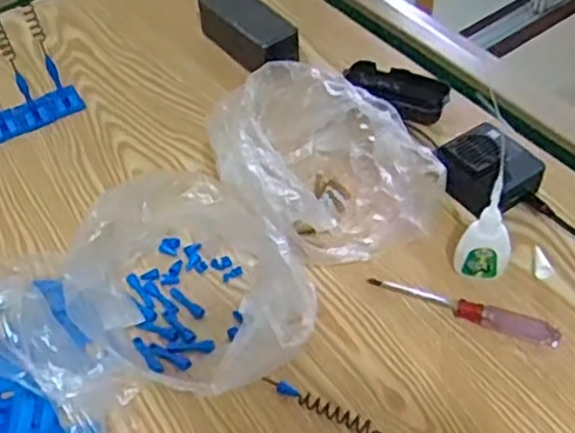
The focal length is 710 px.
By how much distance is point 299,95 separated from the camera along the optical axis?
2.070 feet

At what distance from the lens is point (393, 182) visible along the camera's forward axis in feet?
1.972

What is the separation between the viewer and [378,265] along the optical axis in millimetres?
621

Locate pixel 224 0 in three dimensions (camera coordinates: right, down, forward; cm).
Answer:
(-7.2, -24.4, 80.3)

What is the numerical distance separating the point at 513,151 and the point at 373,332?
0.219 meters

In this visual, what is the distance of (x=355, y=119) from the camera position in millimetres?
669

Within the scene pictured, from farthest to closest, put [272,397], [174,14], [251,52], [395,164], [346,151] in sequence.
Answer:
1. [174,14]
2. [251,52]
3. [346,151]
4. [395,164]
5. [272,397]

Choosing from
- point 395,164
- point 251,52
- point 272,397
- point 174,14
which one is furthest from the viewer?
point 174,14

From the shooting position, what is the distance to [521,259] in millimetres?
608

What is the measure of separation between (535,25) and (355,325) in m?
1.739

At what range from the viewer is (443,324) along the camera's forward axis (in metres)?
0.574

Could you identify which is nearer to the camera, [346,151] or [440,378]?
[440,378]

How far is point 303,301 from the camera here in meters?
0.522

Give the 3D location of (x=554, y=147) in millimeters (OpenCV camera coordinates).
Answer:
(267, -69, 720)

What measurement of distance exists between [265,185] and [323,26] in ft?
1.184

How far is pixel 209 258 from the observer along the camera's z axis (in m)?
0.629

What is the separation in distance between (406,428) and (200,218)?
0.249 metres

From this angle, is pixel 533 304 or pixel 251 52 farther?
pixel 251 52

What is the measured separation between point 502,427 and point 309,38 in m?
0.500

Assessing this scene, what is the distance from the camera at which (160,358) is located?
561mm

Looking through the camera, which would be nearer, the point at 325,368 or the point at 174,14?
the point at 325,368

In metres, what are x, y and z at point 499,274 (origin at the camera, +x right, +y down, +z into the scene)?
(0.177, 0.049, 0.602)

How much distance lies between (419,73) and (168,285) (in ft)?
1.184
